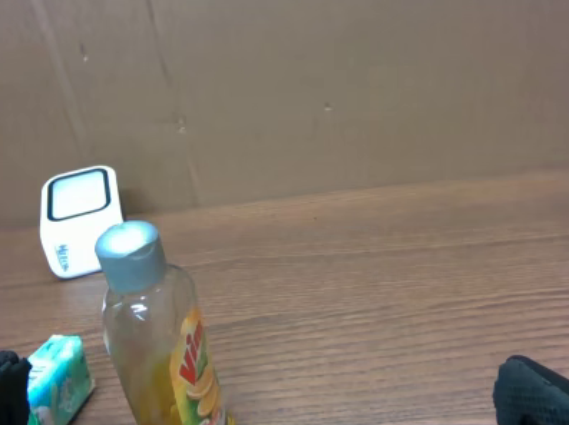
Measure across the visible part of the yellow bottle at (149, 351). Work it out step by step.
Actual size ≈ 4.9 cm
Opposite edges: (114, 362), (206, 335)
Size in pixels = √((206 - 114)² + (362 - 335)²) = 96 px
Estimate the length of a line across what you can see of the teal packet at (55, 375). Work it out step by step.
Actual size ≈ 5.8 cm
Opposite edges: (45, 342), (70, 420)
Size in pixels = √((70 - 45)² + (420 - 342)²) = 82 px
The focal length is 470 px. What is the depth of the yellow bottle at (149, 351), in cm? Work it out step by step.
Depth = focal length × actual size / size in pixels = 470 × 4.9 / 96 = 24.0 cm
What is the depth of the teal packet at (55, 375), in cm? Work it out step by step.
Depth = focal length × actual size / size in pixels = 470 × 5.8 / 82 = 33.2 cm
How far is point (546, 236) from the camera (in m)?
0.463
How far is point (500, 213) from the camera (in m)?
0.519
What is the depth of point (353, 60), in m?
0.559
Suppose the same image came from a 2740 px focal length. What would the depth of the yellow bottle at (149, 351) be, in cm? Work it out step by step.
Depth = focal length × actual size / size in pixels = 2740 × 4.9 / 96 = 139.9 cm
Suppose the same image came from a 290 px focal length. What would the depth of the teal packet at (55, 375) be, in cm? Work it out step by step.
Depth = focal length × actual size / size in pixels = 290 × 5.8 / 82 = 20.5 cm
